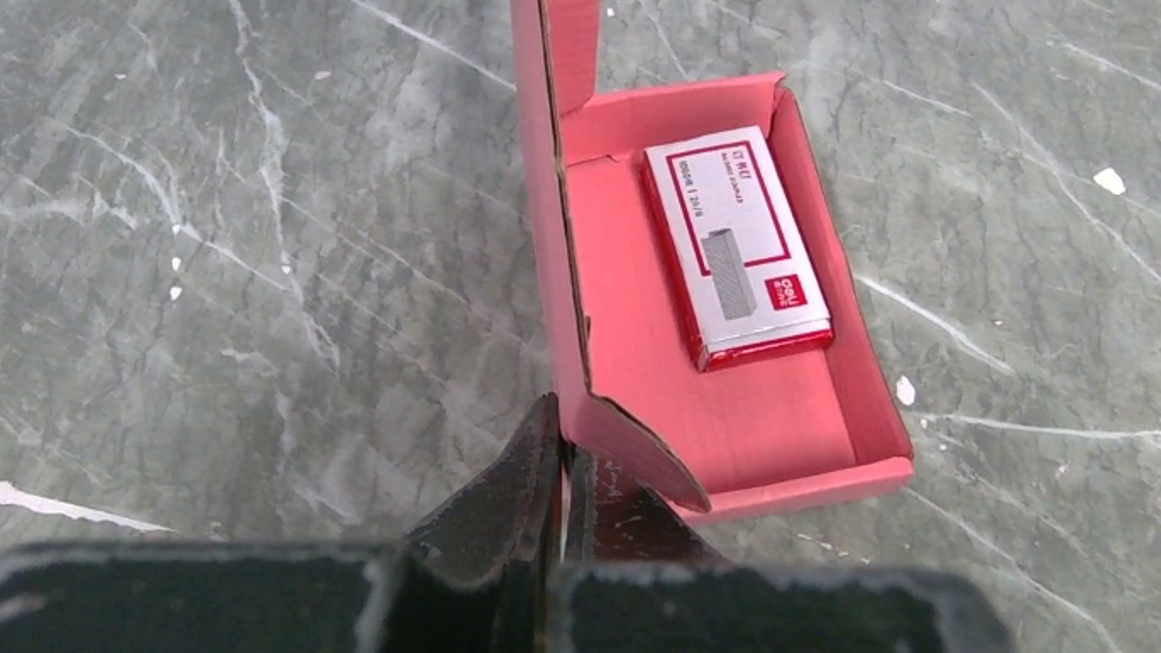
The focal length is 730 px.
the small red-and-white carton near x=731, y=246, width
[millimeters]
The small red-and-white carton near x=731, y=246: about 39 millimeters.
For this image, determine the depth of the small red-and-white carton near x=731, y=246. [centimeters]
It's 21.2 centimeters away.
